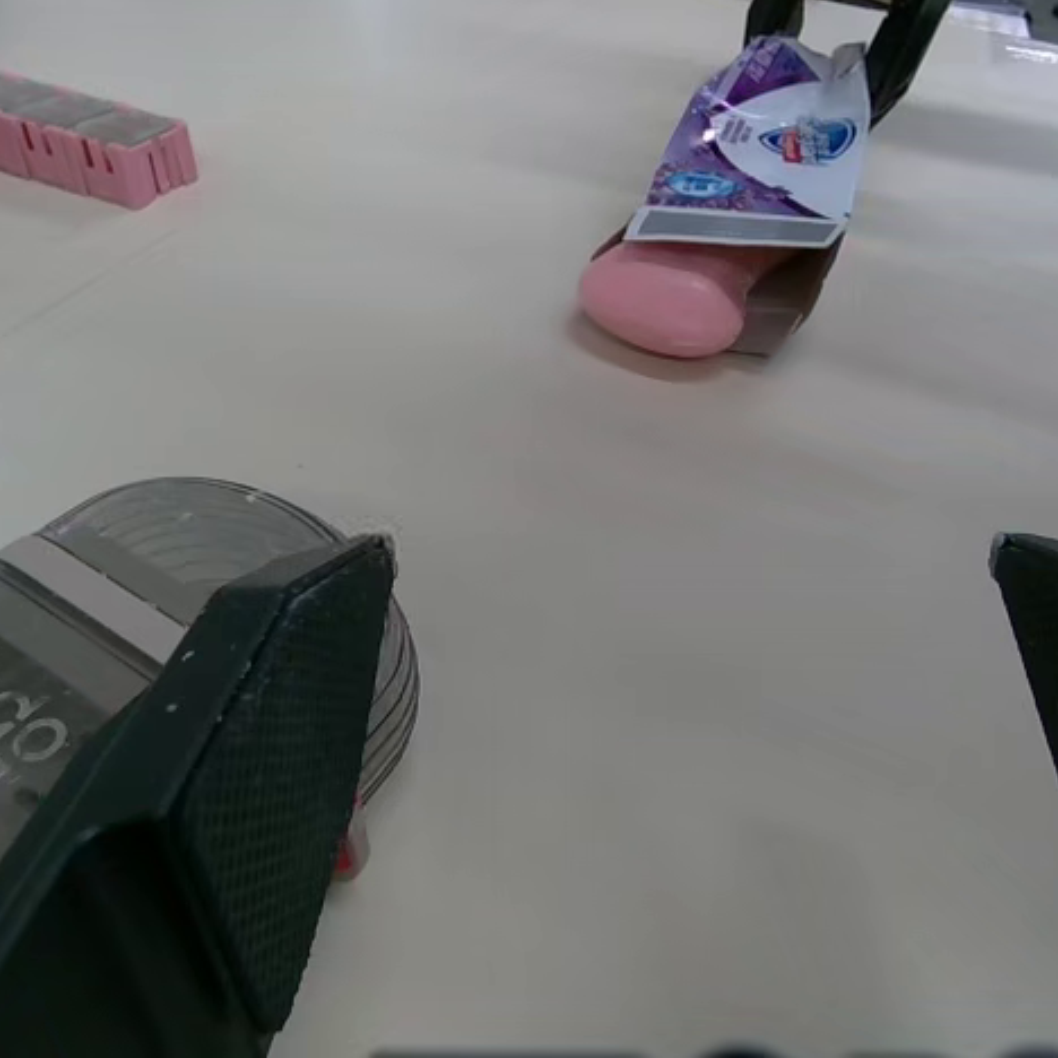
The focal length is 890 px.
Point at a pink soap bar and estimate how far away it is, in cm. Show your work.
Position in the image: (672, 301)
Edge pixels: (579, 295), (748, 305)
Apparent size = √((748 − 579)² + (305 − 295)²) = 169 px
Physical size ≈ 4.7 cm
Distance = focal length × physical size ÷ apparent size = 890 × 4.7 ÷ 169 = 24.8 cm
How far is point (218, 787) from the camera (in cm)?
6.0
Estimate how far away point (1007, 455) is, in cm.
23.4
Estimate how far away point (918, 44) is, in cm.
29.3
